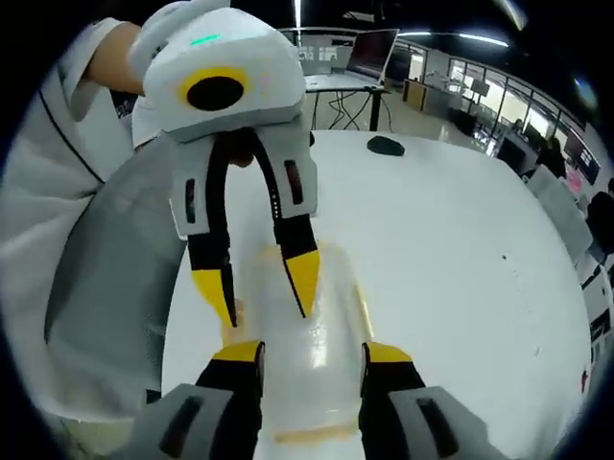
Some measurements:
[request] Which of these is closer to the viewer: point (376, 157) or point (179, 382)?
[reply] point (179, 382)
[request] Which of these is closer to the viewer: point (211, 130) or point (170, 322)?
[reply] point (211, 130)
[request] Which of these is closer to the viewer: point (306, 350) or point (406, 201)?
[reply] point (306, 350)
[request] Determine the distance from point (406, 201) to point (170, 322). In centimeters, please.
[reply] 44.7
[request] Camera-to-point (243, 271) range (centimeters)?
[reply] 27.1
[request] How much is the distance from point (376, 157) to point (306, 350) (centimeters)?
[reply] 45.0
